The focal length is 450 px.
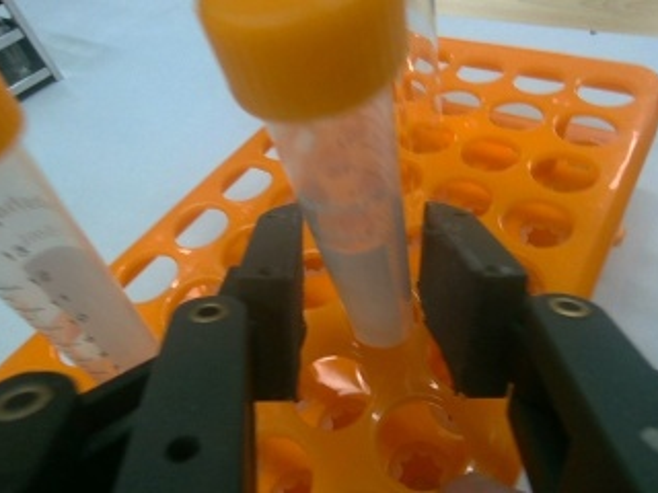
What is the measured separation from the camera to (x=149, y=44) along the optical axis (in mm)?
367

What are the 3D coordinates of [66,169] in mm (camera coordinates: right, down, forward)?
(-158, -47, 269)

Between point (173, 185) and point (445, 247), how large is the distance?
192 millimetres

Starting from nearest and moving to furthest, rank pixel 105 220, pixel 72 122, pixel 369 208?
1. pixel 369 208
2. pixel 105 220
3. pixel 72 122

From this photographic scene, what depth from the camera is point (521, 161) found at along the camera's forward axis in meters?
0.14

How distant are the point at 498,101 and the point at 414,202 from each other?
5.9cm

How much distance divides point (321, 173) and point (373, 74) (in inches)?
0.62

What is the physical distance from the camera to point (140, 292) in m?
0.20

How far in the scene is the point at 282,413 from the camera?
0.10 m

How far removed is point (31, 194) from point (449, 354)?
7.3 centimetres

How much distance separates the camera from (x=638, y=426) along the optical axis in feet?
0.16

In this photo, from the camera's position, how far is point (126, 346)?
9.2 centimetres

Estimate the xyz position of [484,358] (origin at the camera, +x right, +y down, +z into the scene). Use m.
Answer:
(0.027, 0.019, 0.076)

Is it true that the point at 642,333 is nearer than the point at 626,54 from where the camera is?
Yes

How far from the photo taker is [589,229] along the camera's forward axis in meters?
0.12

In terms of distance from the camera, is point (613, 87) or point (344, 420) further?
point (613, 87)

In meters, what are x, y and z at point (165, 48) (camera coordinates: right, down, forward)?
(-0.131, -0.159, 0.356)

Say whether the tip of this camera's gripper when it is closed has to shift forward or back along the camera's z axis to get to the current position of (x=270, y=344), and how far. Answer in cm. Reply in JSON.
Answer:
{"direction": "back", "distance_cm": 3.7}

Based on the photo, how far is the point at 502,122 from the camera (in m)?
0.16

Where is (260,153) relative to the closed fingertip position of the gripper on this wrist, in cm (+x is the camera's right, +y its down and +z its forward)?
(-3.4, -4.1, 5.2)

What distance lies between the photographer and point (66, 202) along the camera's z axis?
0.814 feet

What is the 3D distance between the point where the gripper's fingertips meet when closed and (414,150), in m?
0.06

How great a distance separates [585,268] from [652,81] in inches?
3.47

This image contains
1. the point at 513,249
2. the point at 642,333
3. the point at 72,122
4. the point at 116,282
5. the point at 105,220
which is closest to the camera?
the point at 116,282

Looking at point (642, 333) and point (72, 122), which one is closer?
point (642, 333)

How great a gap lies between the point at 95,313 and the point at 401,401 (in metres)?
0.07

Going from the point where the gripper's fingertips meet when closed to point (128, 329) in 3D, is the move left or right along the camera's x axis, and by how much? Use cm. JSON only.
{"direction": "left", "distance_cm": 5.0}
